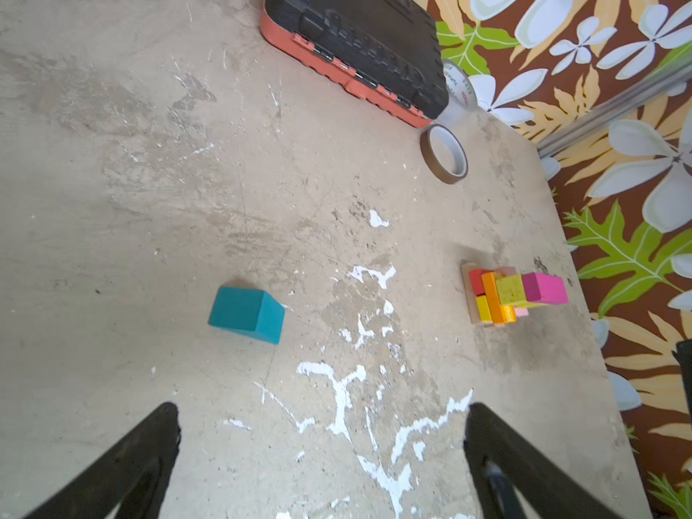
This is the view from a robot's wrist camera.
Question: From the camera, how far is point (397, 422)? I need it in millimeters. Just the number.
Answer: 284

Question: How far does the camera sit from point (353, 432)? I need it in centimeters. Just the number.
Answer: 25.5

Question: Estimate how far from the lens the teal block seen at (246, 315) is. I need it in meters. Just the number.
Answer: 0.208

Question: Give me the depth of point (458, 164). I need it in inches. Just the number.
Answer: 19.3

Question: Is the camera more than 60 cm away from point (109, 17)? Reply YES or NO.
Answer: NO

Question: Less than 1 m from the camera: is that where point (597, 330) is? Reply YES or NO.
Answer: YES

